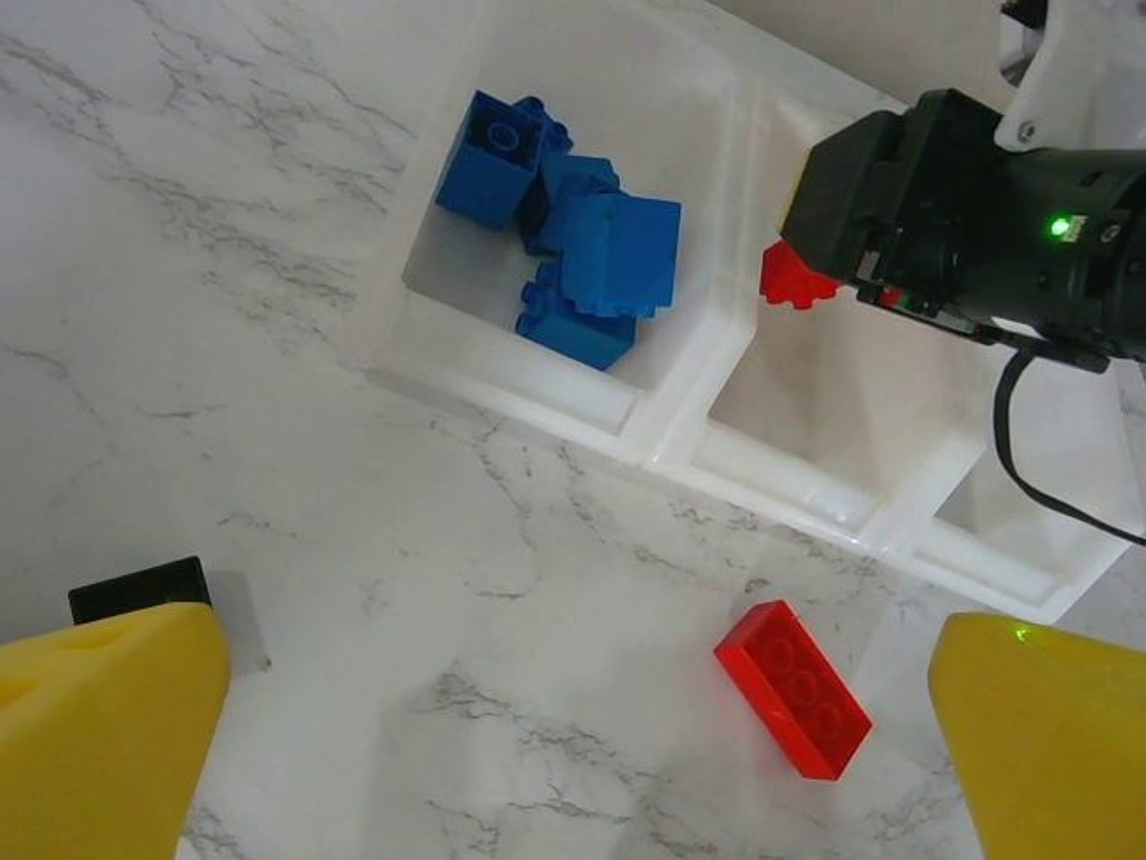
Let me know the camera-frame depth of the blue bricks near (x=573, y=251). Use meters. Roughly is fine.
0.26 m
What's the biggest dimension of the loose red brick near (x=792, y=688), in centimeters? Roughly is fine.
7 cm
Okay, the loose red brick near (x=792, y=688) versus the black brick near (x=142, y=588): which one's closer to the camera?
the black brick
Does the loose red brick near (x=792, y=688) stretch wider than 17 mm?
yes
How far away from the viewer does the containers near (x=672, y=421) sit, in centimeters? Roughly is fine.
27 cm
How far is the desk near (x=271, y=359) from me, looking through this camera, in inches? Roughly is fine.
10 in
